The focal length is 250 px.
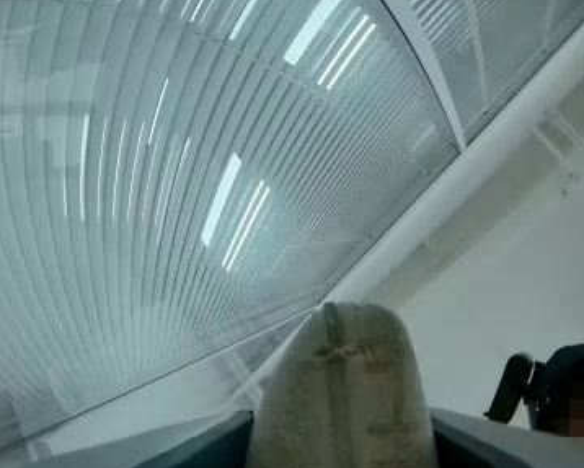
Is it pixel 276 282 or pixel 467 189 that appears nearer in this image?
pixel 276 282

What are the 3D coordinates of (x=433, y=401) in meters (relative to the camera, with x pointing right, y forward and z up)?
(1.412, 1.835, -1.642)

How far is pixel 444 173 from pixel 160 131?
104.9 cm

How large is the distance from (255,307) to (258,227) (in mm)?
442

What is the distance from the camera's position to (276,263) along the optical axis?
2.459 feet

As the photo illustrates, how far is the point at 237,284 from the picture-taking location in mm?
690

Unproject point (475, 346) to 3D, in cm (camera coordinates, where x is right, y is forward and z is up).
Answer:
(160.8, 164.2, -92.7)

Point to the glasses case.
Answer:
(341,419)

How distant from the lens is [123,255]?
371mm

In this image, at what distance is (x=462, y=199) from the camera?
1672 mm

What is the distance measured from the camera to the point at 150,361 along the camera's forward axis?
65.1 centimetres

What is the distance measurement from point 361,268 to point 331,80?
1067 mm

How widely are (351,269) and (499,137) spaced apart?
3.511 ft

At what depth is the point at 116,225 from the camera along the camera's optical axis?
1.084ft

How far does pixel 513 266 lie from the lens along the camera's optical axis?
4.929 ft

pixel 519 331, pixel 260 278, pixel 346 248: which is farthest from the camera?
pixel 519 331

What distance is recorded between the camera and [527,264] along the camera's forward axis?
1.423 meters

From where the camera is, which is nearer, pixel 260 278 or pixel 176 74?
pixel 176 74
